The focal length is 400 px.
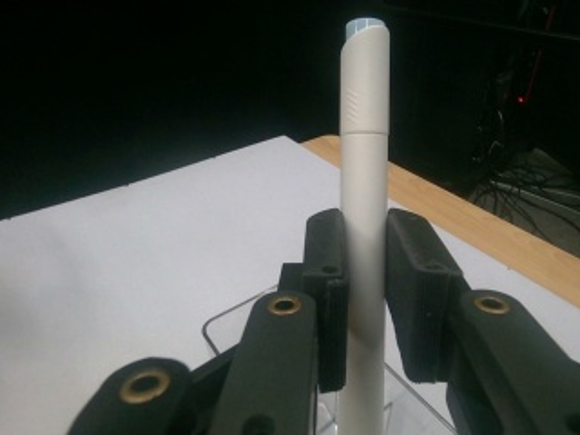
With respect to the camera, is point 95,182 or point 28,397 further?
point 95,182

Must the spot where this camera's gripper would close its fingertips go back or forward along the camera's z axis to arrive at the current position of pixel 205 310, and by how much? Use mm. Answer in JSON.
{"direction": "forward", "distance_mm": 240}

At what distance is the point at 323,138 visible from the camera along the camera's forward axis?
68.2cm

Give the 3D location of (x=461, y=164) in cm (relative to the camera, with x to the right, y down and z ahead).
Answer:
(78.7, -24.6, 175.2)

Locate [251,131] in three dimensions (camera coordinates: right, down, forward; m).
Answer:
(-0.073, -0.164, 0.757)

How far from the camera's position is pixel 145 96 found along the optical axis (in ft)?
2.000

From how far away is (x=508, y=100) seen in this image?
5.830 ft

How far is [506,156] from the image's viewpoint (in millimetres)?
1936

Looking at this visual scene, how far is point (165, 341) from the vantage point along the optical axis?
1.074 feet

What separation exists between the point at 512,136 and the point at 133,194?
6.398 feet

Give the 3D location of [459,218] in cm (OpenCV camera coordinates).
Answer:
(21.3, 0.1, 47.9)

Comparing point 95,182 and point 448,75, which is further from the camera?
point 448,75

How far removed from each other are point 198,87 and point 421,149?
1.393 metres

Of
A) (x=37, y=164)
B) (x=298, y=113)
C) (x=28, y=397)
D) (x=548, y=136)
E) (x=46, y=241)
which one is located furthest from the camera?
(x=548, y=136)

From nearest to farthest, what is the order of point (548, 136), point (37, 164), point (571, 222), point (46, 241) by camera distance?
point (46, 241) < point (37, 164) < point (571, 222) < point (548, 136)

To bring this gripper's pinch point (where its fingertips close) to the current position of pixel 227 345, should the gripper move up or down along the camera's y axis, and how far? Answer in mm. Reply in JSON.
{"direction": "down", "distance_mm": 96}

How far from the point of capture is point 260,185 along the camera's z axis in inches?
20.63

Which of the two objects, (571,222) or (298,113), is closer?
(298,113)

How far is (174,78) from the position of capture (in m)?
0.632

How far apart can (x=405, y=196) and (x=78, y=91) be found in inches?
18.17

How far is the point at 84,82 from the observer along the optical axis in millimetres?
553

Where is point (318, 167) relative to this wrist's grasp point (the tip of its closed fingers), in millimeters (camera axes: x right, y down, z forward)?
(23, -77, 449)

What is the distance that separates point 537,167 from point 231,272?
6.906 feet

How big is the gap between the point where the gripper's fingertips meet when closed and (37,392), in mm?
296

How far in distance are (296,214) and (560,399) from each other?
42.3cm

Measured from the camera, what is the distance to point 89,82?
0.557 m

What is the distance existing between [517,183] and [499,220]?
1.623m
